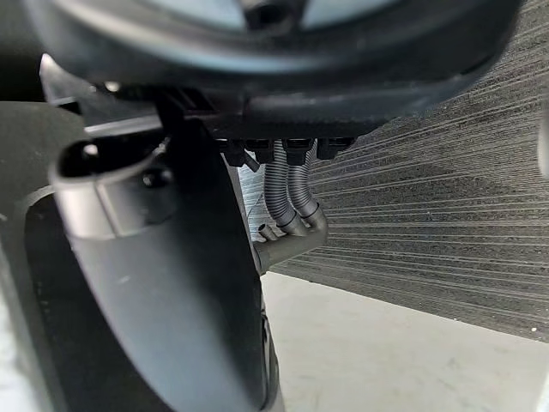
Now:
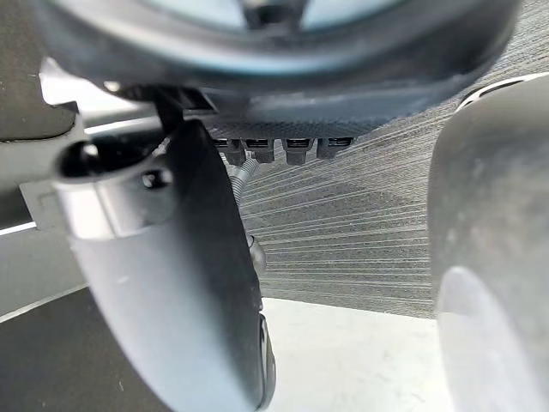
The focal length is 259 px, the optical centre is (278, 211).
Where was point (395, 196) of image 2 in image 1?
[493, 182]
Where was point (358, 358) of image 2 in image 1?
[418, 358]
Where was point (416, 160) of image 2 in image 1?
[528, 140]
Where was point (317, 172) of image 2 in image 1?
[396, 150]
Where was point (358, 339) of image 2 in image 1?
[419, 339]
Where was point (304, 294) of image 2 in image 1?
[358, 285]
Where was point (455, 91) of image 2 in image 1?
on the gripper
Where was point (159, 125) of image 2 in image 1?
on the gripper
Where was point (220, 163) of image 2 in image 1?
on the gripper
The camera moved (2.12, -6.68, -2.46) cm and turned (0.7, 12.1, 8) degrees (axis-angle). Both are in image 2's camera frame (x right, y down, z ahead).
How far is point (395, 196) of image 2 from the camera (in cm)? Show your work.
Same point in image 1: (493, 182)
Lens distortion: small
Without the rotation = (493, 182) rotated by (-0.7, -12.1, -8) degrees = (408, 167)
Shift in y = 167 - 196 = -29 px
Pixels from centre = 167 - 211 = -44 px
Depth = (focal length * move down - pixels from centre * move ahead) / shift = (259 * (-6.68) - (-44) * (-2.46)) / (-29) = (-1730.12 - 108.24) / (-29) = -1838.36 / (-29) = 63.4 cm
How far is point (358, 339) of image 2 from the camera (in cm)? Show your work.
Same point in image 1: (419, 339)
Lens distortion: small
Without the rotation = (419, 339) rotated by (-0.7, -12.1, -8) degrees = (370, 316)
Shift in y = 316 - 339 = -23 px
Pixels from centre = 316 - 211 = 105 px
Depth = (focal length * move down - pixels from centre * move ahead) / shift = (259 * (-6.68) - 105 * (-2.46)) / (-23) = (-1730.12 - (-258.3)) / (-23) = -1471.82 / (-23) = 64.0 cm
